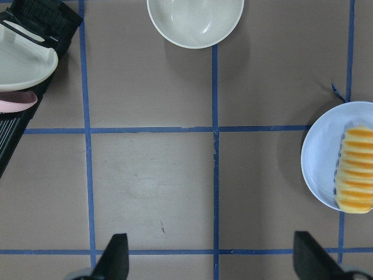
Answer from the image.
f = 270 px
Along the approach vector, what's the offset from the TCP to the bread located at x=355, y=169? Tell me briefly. Close to 30.5 centimeters.
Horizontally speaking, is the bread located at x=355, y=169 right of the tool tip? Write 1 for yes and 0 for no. 1
